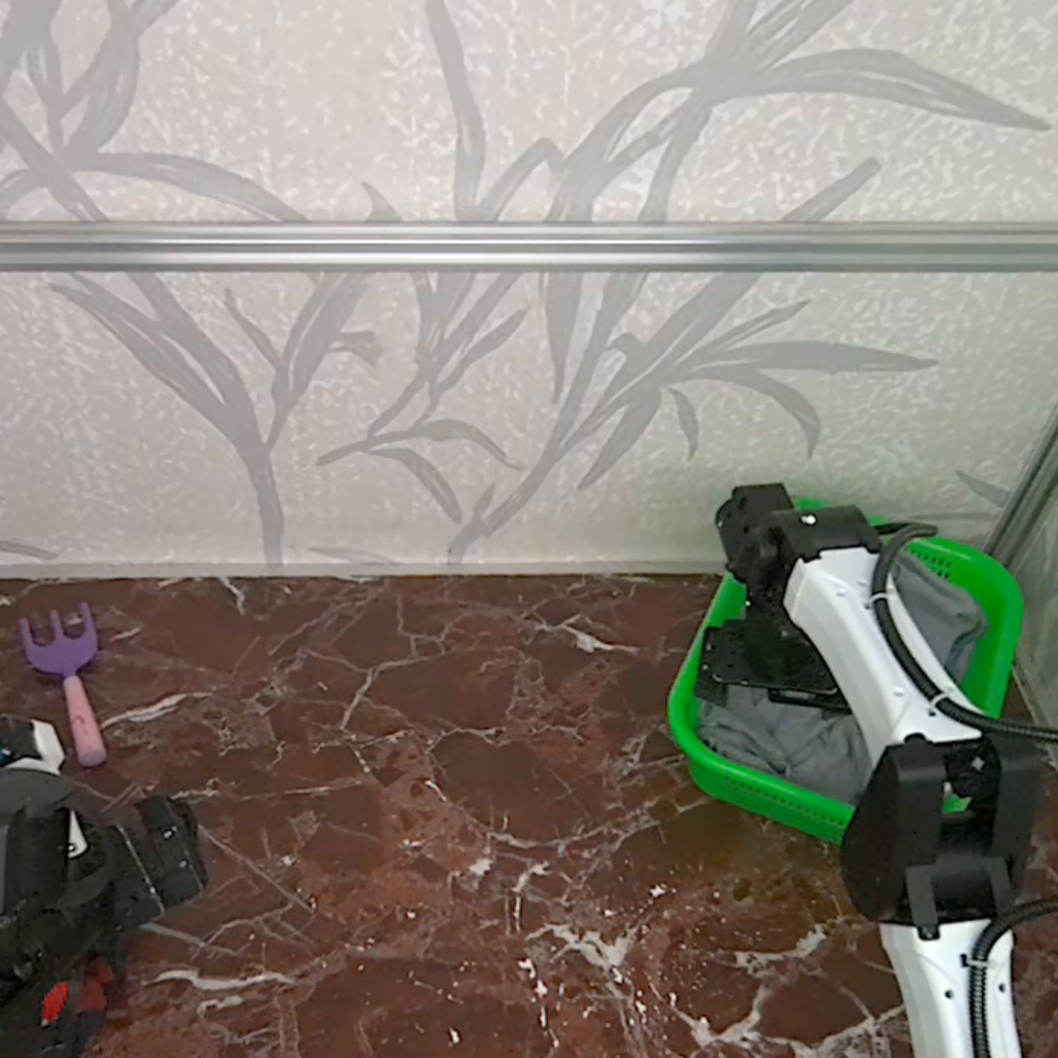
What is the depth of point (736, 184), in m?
0.958
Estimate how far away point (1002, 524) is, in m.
1.234
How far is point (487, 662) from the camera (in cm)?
117.2
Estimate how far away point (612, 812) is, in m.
1.055
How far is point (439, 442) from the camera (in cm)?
116.7
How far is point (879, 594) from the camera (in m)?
0.772
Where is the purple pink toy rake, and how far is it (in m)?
(66, 650), 1.170 m
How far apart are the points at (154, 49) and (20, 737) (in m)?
0.557
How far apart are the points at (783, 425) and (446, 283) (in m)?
0.384
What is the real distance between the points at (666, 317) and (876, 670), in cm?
47.1
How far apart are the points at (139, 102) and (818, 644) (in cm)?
68.0
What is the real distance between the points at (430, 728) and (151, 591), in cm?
36.2
